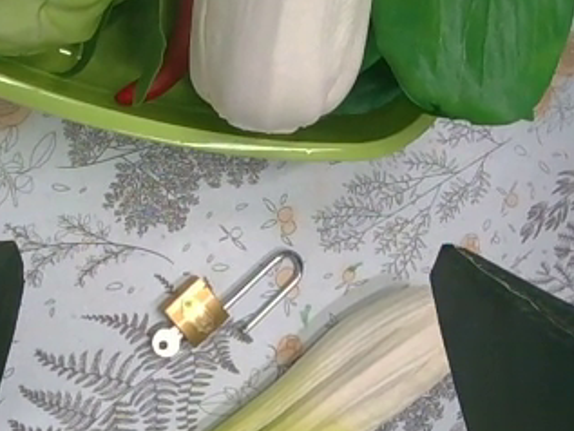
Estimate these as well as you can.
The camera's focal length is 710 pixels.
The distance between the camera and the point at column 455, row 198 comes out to 46.3 cm.
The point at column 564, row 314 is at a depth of 10.8 cm.
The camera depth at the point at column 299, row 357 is 42.5 cm.
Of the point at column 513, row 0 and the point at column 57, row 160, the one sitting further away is the point at column 57, row 160.
